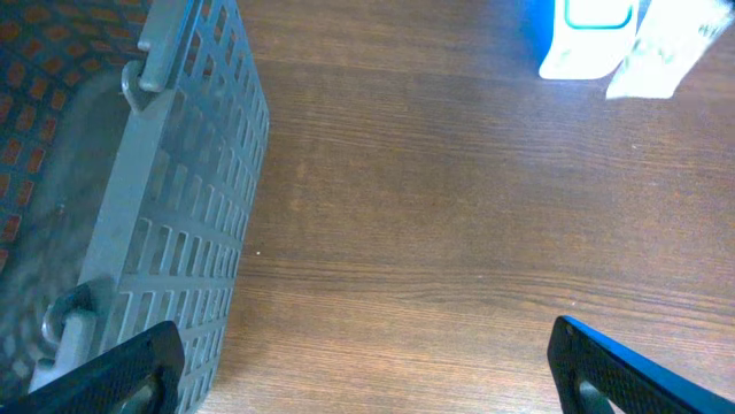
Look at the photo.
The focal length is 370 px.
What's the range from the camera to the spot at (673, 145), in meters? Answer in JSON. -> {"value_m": 0.447}
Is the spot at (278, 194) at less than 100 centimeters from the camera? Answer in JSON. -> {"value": true}
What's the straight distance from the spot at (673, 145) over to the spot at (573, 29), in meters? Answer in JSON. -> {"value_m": 0.192}
